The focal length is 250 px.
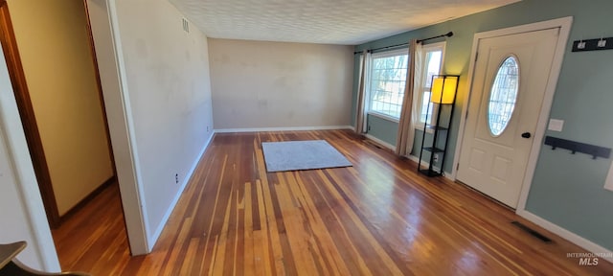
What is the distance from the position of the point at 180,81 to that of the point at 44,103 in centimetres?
130

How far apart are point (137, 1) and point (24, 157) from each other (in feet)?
4.97

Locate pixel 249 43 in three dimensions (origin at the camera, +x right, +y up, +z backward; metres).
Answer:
(-1.38, 2.28, -5.97)

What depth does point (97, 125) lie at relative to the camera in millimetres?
2977

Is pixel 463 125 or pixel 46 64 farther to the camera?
pixel 463 125

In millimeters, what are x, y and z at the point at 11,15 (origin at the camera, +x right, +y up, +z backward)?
(-2322, 960, -1939)

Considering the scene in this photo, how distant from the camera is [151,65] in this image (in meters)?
2.24

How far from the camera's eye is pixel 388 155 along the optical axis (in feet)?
15.5

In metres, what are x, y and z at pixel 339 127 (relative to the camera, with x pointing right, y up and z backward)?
(0.95, 0.29, -7.10)

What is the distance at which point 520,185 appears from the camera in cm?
270

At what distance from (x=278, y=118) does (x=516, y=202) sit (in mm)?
5148

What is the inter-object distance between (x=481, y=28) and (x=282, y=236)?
337 cm

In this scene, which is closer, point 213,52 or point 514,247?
point 514,247

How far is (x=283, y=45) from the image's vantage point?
243 inches

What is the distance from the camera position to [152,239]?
6.97ft

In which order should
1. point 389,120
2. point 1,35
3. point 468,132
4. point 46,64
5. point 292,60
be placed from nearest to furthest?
1. point 1,35
2. point 46,64
3. point 468,132
4. point 389,120
5. point 292,60

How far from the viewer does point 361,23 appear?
3762 mm

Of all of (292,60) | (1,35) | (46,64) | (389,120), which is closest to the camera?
(1,35)

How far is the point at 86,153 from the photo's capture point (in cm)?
280

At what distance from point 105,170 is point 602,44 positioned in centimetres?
524

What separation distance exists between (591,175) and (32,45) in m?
4.96

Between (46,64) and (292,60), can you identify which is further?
(292,60)

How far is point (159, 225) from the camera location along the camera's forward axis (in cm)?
231
